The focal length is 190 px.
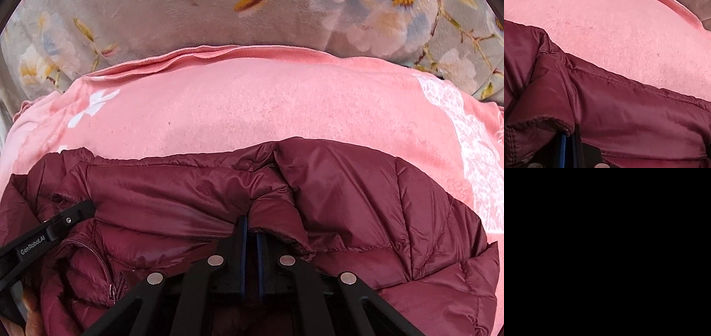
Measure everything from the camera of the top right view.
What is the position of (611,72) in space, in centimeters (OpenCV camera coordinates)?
(0.3, -1.0, 15.5)

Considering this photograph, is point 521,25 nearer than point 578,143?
No

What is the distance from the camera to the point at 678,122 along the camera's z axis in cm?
14.7

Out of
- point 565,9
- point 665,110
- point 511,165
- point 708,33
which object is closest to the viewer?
point 511,165

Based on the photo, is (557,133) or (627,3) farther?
(627,3)

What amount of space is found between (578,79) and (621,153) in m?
0.059

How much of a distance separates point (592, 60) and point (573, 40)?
23mm

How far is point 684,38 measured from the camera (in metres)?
0.247

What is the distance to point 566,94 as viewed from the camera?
0.366 ft

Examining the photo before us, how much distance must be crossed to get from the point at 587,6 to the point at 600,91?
0.104m

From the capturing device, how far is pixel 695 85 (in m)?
0.204

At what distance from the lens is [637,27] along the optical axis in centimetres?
20.6

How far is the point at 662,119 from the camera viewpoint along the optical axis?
13.8 centimetres

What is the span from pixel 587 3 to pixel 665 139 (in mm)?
151

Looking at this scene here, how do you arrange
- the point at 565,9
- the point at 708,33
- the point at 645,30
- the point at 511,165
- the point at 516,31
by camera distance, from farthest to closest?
the point at 708,33
the point at 645,30
the point at 565,9
the point at 516,31
the point at 511,165

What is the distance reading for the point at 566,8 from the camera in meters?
0.169

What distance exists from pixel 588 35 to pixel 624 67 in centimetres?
4.1

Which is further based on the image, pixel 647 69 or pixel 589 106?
pixel 647 69

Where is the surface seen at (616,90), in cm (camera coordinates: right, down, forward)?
(0.6, 0.4, 13.1)

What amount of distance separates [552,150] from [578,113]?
0.034m

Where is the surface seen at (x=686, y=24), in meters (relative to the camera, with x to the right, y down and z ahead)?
(0.128, -0.091, 0.276)

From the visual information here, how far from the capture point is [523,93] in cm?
9.6

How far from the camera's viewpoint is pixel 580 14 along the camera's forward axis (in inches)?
6.83
